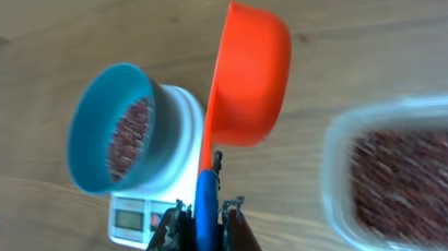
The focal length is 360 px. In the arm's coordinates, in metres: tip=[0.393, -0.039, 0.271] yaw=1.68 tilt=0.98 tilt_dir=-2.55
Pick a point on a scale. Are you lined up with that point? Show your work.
Scale: at (139, 204)
Going straight down, the gripper lands at: (393, 239)
Error right in the image ≈ -0.315 m
Error up in the image ≈ 0.047 m
Image right, in the arm's axes = (cos(yaw), sin(yaw)) = (cos(1.68), sin(1.68)) = (-0.109, 0.994)
Image up, in the arm's axes = (-sin(yaw), cos(yaw)) = (-0.994, -0.109)
Move = error right · image right + error up · image up = -0.315 · (-0.109, 0.994) + 0.047 · (-0.994, -0.109) = (-0.012, -0.318) m
New position = tip + move = (0.393, -0.039) + (-0.012, -0.318) = (0.381, -0.357) m
Length of the move = √((-0.012)² + (-0.318)²) = 0.318 m
Lined up (within 0.02 m)? 0.318 ≥ 0.02, so no
